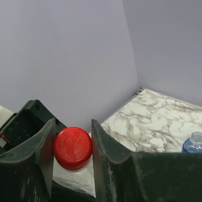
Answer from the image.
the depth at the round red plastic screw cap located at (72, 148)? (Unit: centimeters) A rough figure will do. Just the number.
12
